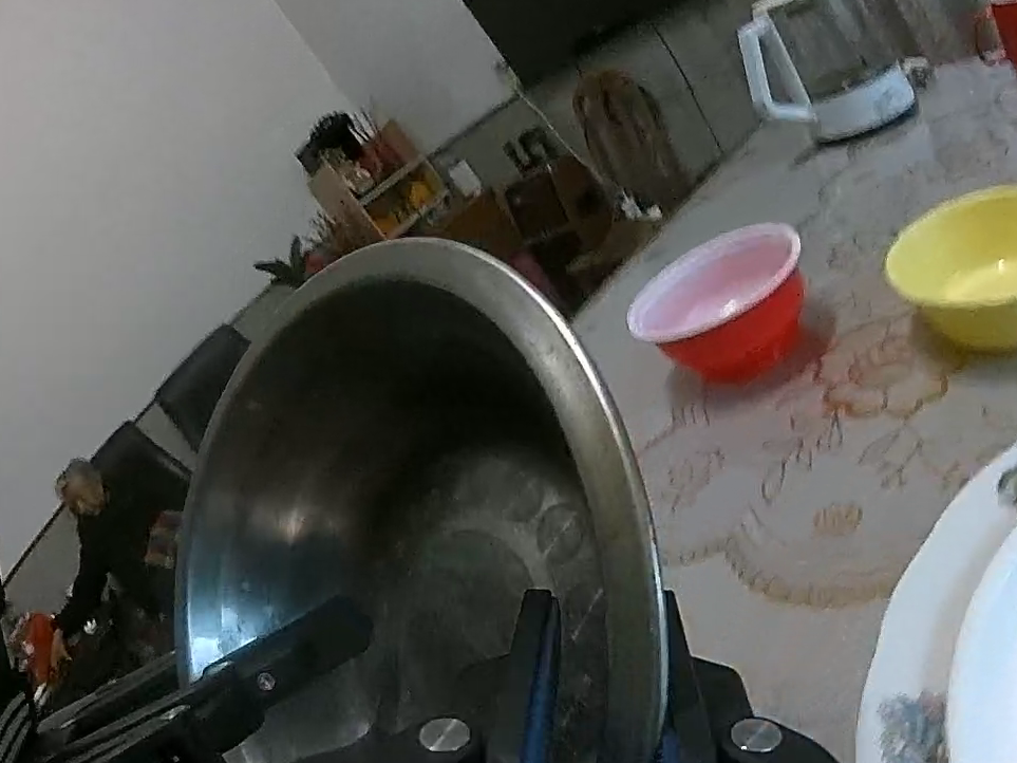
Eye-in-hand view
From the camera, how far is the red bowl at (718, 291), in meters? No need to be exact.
0.42m
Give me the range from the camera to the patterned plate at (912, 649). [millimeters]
152mm
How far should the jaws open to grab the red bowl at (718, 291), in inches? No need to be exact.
3in
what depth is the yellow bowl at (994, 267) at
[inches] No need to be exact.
12in
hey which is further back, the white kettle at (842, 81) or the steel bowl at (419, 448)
the white kettle
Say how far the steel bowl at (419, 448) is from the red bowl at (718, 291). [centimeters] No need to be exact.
29cm
